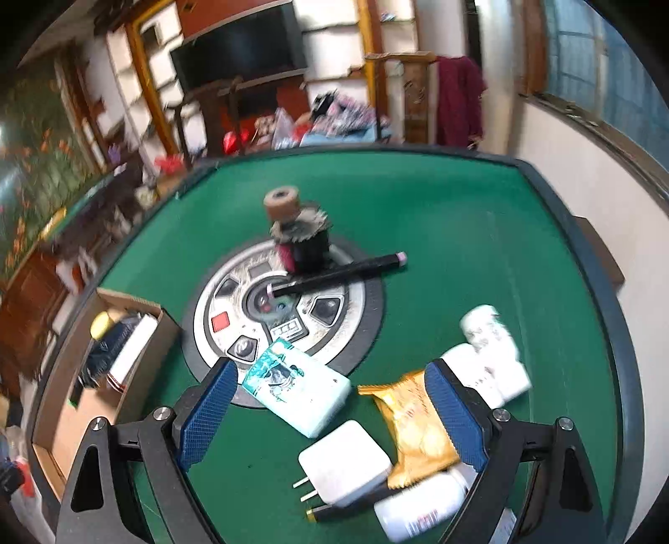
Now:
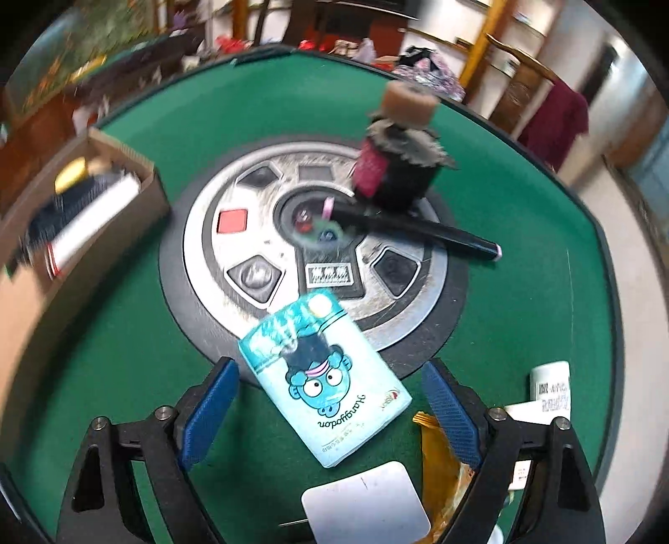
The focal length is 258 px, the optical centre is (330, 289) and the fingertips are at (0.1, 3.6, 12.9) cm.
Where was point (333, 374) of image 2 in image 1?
[295, 381]
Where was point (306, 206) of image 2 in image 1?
[261, 294]
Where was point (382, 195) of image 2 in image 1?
[300, 267]
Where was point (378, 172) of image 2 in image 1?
[288, 254]
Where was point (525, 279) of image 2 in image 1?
[441, 260]
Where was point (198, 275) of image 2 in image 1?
[211, 360]
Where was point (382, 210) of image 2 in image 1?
[304, 276]
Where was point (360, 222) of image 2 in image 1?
[294, 290]
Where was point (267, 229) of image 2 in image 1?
[241, 319]
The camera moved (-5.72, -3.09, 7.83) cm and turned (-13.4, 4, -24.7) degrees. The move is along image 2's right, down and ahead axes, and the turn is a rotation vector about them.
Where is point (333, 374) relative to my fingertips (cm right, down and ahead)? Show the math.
Same point in image 1: (295, 381)
Lens distortion: small
With the camera's turn undone = (295, 381) rotated by (13.4, -4, 24.7) degrees = (257, 294)
Parallax in y = 294 - 374 = -80 px
Pixels from centre = 294 - 289 = 5 px
Depth = (focal length * move down - pixels from centre * move ahead) / parallax = (258 * (-3.09) - 5 * 7.83) / (-80) = (-797.22 - 39.15) / (-80) = -836.37 / (-80) = 10.5 cm
Right of the camera: about 0.1 cm
Down from the camera: about 3.6 cm
Offset = (right, down, depth) - fingertips = (0.1, 3.6, 10.5) - (0.1, 3.6, 12.9) = (0.0, 0.0, -2.4) cm
Would the fingertips close on that exact spot? yes
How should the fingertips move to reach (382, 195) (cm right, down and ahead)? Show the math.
Same point in image 1: (300, 267)
Lens distortion: small
With the camera's turn undone = (300, 267) rotated by (13.4, -4, 24.7) degrees = (306, 190)
Parallax in x = 306 - 382 = -76 px
Pixels from centre = 306 - 330 = -24 px
Depth = (focal length * move right - pixels from centre * move ahead) / parallax = (258 * (-5.72) - (-24) * 7.83) / (-76) = (-1475.76 - (-187.92)) / (-76) = -1287.84 / (-76) = 16.9 cm
Right of the camera: about 3.7 cm
Down from the camera: about -6.6 cm
Offset = (right, down, depth) - fingertips = (3.7, -6.6, 16.9) - (0.1, 3.6, 12.9) = (3.6, -10.2, 4.0) cm
Would the fingertips close on that exact spot? no
